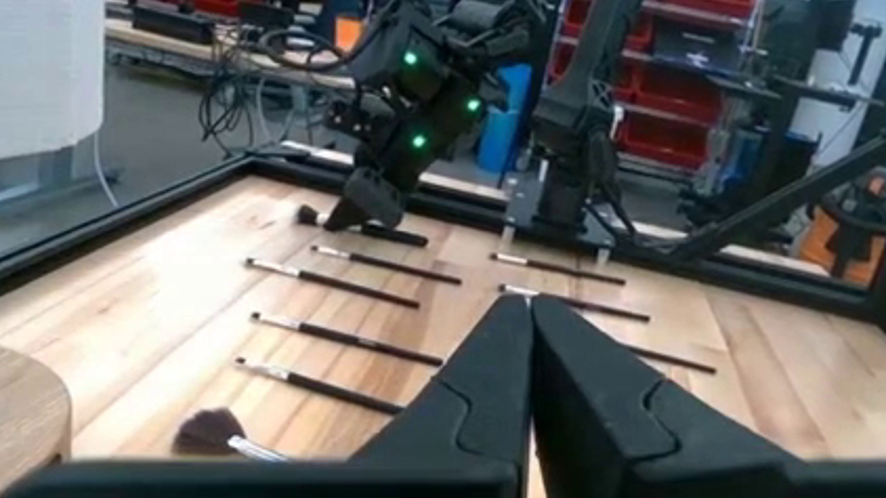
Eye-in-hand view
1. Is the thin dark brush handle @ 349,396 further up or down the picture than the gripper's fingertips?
down
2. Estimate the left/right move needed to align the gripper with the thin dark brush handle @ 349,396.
8.4 cm to the left
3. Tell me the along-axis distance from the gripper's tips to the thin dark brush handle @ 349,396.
25.5 cm
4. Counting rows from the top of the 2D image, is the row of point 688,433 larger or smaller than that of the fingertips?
larger
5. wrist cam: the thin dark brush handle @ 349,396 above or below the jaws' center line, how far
19.2 cm down
